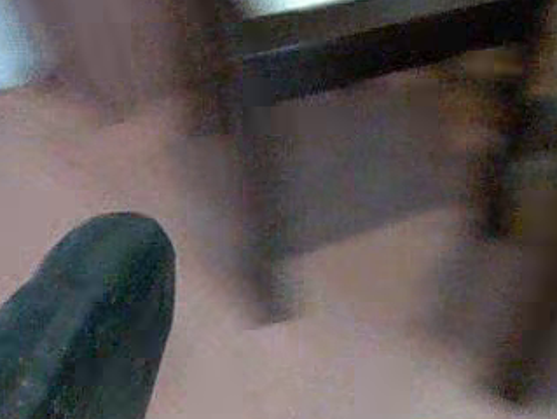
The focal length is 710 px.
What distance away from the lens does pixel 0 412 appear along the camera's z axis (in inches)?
2.48

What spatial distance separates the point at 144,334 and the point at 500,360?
2.510 feet

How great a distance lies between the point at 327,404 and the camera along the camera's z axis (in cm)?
84.7

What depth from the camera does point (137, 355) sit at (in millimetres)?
89

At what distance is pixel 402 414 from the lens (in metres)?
0.837

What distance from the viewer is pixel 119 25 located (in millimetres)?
1099

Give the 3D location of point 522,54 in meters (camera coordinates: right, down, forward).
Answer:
(0.280, -0.178, 0.788)

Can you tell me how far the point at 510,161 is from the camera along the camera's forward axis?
0.891m

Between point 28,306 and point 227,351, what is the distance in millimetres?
838

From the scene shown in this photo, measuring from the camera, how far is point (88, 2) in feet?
3.384

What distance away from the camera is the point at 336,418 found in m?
0.836

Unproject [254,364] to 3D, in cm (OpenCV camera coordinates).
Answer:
(-2.9, 19.2, 88.3)

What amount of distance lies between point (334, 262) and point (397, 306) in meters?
0.111

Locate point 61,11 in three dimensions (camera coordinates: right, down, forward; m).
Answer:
(-0.309, -0.285, 1.061)

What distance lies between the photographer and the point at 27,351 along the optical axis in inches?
2.70
